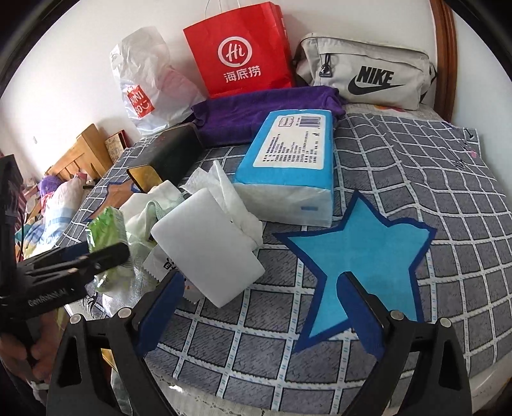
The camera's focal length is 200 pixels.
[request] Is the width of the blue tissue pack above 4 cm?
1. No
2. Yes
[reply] 2. Yes
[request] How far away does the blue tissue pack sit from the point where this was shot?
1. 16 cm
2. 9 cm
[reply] 1. 16 cm
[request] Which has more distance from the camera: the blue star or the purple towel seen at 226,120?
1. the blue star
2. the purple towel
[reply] 2. the purple towel
